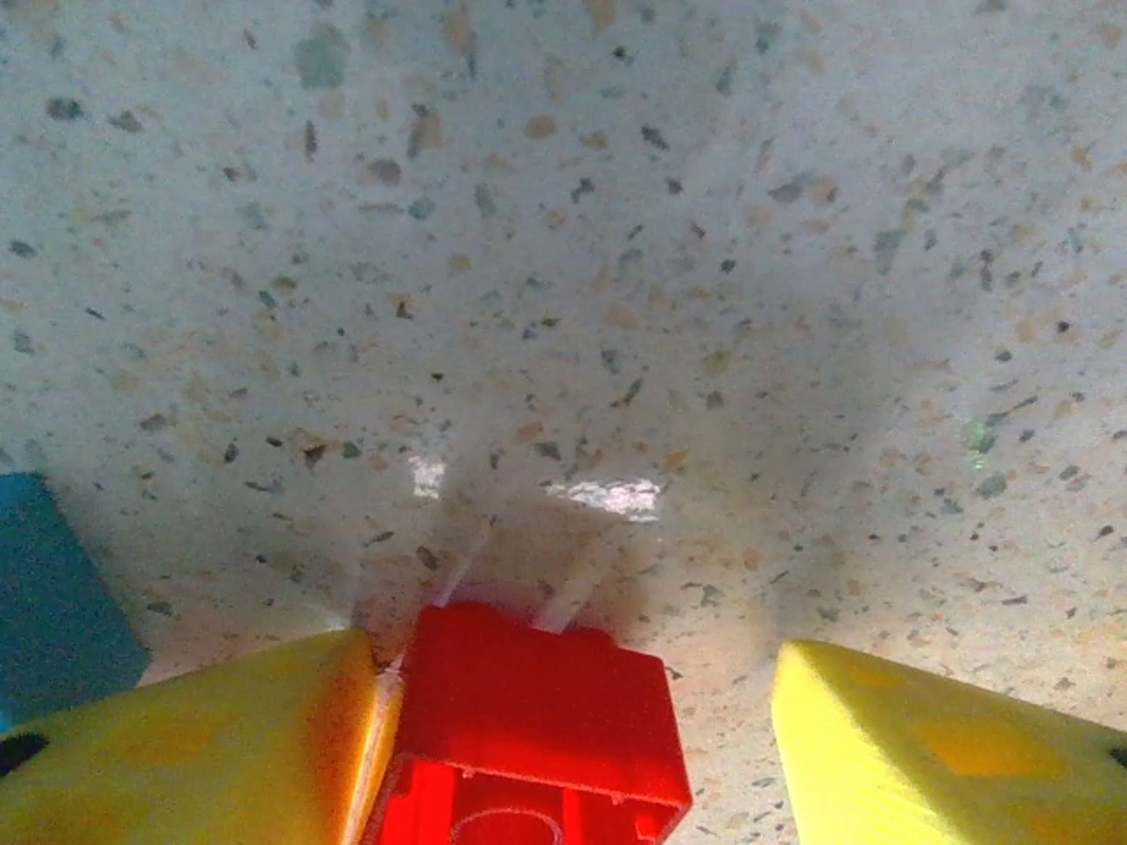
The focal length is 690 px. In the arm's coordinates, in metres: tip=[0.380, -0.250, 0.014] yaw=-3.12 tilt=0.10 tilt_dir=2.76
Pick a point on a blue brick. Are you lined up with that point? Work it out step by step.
Blue brick: at (53, 601)
Spot straight below the gripper: (572, 673)
Error right in the picture ≈ -0.059 m
Error up in the picture ≈ 0.022 m
Picture right, in the arm's axes = (cos(yaw), sin(yaw)) = (cos(-3.12), sin(-3.12)) = (-1.000, -0.022)
Picture up, in the arm's axes = (-sin(yaw), cos(yaw)) = (0.022, -1.000)
Move = error right · picture right + error up · picture up = -0.059 · (-1.000, -0.022) + 0.022 · (0.022, -1.000) = (0.059, -0.021) m
New position = tip + move = (0.380, -0.250) + (0.059, -0.021) = (0.439, -0.271) m
Distance to move = √(0.059² + (-0.021)²) = 0.063 m
Lined up (within 0.02 m)? 0.063 ≥ 0.02, so no
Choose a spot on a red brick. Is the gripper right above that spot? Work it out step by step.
Red brick: at (537, 713)
Spot straight below the gripper: (572, 673)
Error right in the picture ≈ -0.005 m
Error up in the picture ≈ 0.007 m (as if seen from straight overhead; perspective puts the point's pixel below the landing spot)
Picture right, in the arm's axes = (cos(yaw), sin(yaw)) = (cos(-3.12), sin(-3.12)) = (-1.000, -0.022)
Picture up, in the arm's axes = (-sin(yaw), cos(yaw)) = (0.022, -1.000)
Move = error right · picture right + error up · picture up = -0.005 · (-1.000, -0.022) + 0.007 · (0.022, -1.000) = (0.005, -0.007) m
New position = tip + move = (0.380, -0.250) + (0.005, -0.007) = (0.385, -0.257) m
Distance to move = √(0.005² + (-0.007)²) = 0.009 m
Lined up (within 0.02 m)? 0.009 < 0.02, so yes
